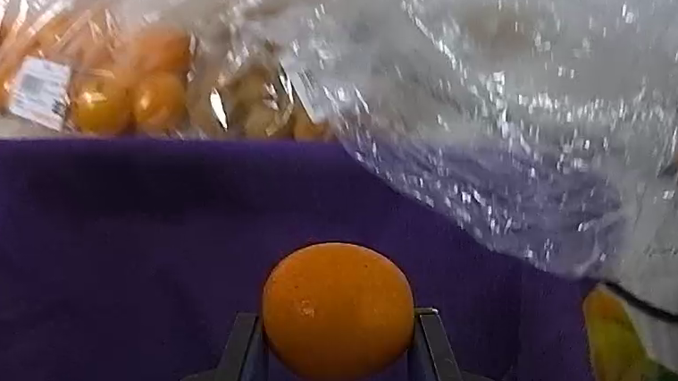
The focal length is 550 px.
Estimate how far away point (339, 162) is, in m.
0.22
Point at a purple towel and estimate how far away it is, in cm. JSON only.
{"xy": [21, 301], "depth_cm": 21.5}
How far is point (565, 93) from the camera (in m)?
0.21
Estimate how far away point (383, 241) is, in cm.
22.3
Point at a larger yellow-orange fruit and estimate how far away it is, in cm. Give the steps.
Location: (339, 309)
Edge pixels: (262, 312), (414, 312)
Size in the image = 414 - 262 = 152 px
True size: about 3.2 cm
Distance = focal length * true size / size in the image = 550 * 3.2 / 152 = 11.6 cm
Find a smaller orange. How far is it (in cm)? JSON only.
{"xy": [160, 96], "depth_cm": 28.7}
